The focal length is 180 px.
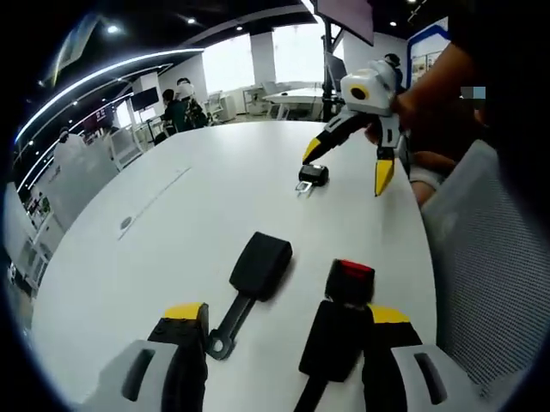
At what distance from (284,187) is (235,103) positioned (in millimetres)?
4591

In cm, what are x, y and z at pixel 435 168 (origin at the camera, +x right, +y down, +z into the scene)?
(78.4, -25.7, 65.8)

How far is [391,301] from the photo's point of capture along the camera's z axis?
0.172 meters

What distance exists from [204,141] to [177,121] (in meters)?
2.305

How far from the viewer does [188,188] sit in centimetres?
38.1

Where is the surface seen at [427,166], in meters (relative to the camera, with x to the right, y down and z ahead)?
(0.755, -0.269, 0.693)

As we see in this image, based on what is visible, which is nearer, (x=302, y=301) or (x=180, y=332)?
(x=180, y=332)

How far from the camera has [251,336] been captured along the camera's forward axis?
16.3 cm

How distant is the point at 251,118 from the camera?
3482mm

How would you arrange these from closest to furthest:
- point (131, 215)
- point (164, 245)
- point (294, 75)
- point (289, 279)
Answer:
point (289, 279)
point (164, 245)
point (131, 215)
point (294, 75)

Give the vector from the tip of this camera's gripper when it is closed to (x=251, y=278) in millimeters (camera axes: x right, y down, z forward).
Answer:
(-37, 7, 73)

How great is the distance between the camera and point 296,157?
43.7cm

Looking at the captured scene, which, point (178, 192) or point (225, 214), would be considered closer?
point (225, 214)

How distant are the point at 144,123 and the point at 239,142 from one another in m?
3.684

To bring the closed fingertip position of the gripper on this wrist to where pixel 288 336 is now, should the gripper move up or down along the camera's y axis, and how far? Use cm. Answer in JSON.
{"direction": "down", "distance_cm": 6.5}

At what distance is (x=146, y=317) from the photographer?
0.170 metres

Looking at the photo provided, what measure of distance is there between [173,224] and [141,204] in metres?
0.174

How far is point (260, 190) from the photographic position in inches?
13.55

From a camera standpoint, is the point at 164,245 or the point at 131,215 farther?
the point at 131,215

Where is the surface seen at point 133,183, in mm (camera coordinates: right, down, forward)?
(-518, -124, 469)

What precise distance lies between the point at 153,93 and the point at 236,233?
4315mm

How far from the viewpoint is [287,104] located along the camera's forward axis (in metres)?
1.828

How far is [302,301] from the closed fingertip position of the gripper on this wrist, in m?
0.084

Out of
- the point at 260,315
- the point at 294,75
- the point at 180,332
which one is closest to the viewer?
the point at 180,332

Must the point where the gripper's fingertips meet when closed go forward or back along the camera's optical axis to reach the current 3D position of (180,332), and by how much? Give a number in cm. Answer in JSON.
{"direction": "back", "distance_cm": 5.1}

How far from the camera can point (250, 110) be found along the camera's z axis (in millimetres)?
3616

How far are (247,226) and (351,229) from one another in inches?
6.28
